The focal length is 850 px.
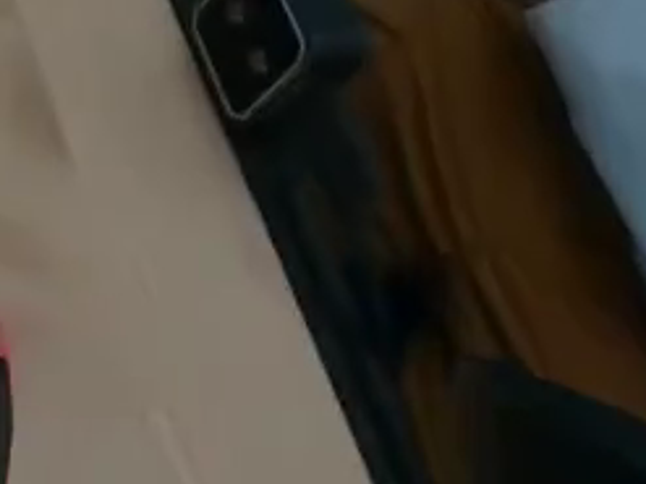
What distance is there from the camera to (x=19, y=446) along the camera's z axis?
0.728 feet

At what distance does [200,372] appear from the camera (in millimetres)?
262

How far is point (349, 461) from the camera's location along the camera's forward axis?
0.28m

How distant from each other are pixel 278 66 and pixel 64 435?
0.13 meters

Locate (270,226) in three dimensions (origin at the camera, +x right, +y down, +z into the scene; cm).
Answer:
(-1.9, -0.5, 29.3)

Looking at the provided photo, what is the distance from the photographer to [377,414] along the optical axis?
0.953 feet

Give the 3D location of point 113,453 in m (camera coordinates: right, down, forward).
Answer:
(-0.060, 0.061, 0.236)

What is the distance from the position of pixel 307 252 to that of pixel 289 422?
0.182 feet

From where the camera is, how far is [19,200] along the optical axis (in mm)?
250

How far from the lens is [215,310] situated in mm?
273

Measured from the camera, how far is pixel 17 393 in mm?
227

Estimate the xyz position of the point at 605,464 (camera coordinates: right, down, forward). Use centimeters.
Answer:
(2.5, 2.0, 8.2)

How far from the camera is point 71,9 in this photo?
0.947ft

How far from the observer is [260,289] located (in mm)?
286
